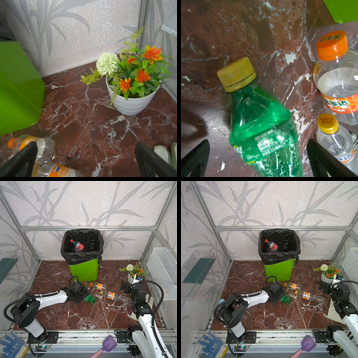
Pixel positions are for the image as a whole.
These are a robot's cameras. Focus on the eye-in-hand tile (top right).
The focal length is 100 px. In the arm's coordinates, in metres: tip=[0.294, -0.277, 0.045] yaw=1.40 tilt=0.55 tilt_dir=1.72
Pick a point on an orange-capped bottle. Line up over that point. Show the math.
Orange-capped bottle: pixel (340, 85)
Spot straight below the gripper: (257, 145)
Offset right in the picture: about 0.113 m
Offset up in the picture: about 0.043 m
Picture right, in the arm's axes = (cos(yaw), sin(yaw)) = (cos(1.40), sin(1.40)) = (0.170, 0.985)
Picture up, in the arm's axes = (-sin(yaw), cos(yaw)) = (-0.985, 0.170)
Move = offset right * picture right + offset up * picture up = 0.113 * (0.170, 0.985) + 0.043 * (-0.985, 0.170) = (-0.023, 0.119) m
Target = tip + move = (0.294, -0.277) + (-0.023, 0.119) = (0.271, -0.158) m
Distance to move = sqrt((-0.023)^2 + 0.119^2) = 0.121 m
Lined up before the move (within 0.02 m)? 0.121 >= 0.02, so no
